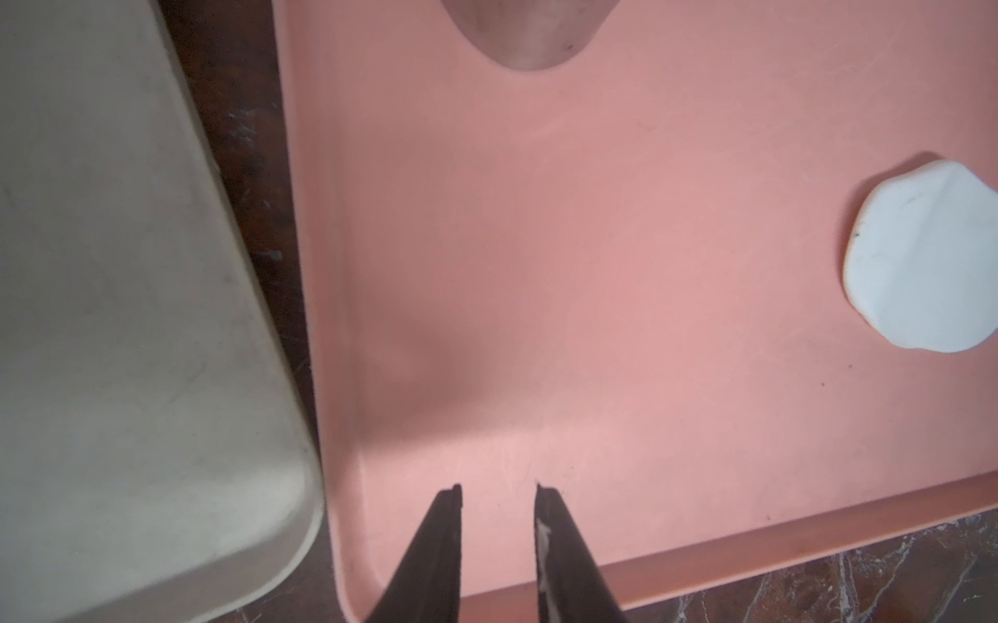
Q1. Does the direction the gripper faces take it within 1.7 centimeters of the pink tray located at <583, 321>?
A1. nope

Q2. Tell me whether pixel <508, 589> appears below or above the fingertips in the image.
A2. below

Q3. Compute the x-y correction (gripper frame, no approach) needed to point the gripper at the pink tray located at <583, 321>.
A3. 0.033 meters right, 0.025 meters up

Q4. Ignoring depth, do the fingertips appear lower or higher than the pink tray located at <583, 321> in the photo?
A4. lower

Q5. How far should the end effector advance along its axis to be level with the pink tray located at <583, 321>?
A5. 0.054 meters

